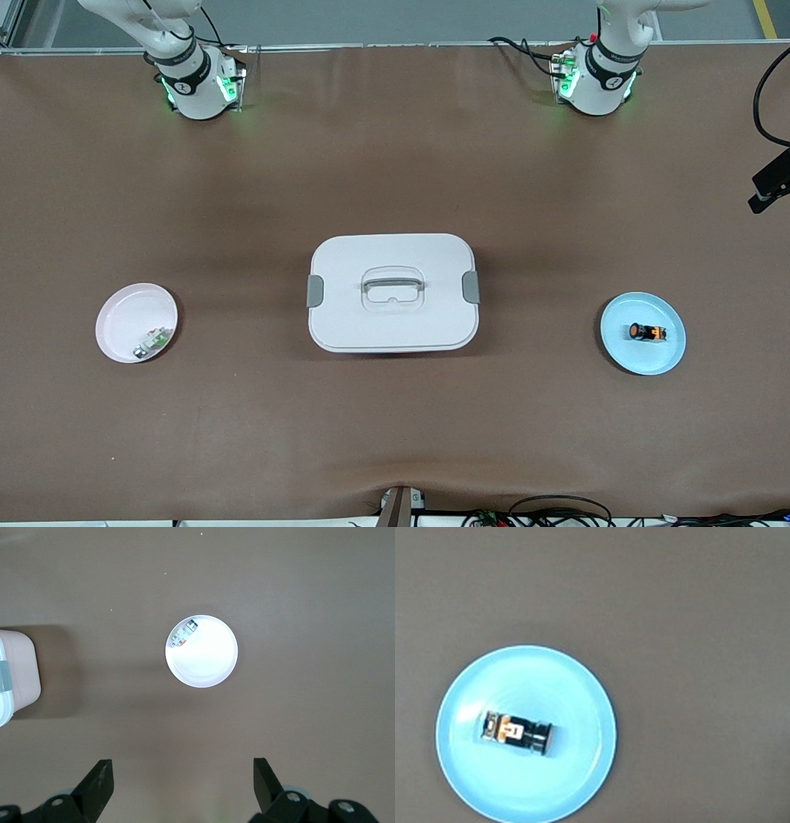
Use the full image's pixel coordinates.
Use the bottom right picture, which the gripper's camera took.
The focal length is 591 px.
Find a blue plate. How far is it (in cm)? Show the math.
Position in the image: (567, 790)
Endpoints: (435, 735), (616, 735)
Size in the image = 616 − 435 = 181 px
Physical size ≈ 18.9 cm
Distance = focal length × physical size ÷ size in the image = 591 × 18.9 ÷ 181 = 61.7 cm
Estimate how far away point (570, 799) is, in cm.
61.8
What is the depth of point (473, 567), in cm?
62.8
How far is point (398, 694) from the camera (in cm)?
62.8
